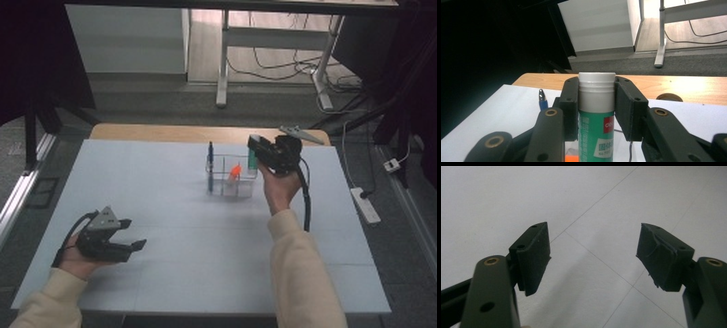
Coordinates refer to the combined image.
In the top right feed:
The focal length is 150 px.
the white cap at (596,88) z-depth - 3.6 inches
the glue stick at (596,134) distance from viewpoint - 3.5 inches
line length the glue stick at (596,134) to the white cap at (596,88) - 1.1 inches
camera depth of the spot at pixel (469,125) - 16.6 inches
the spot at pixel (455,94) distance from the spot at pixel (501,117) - 30.7 inches
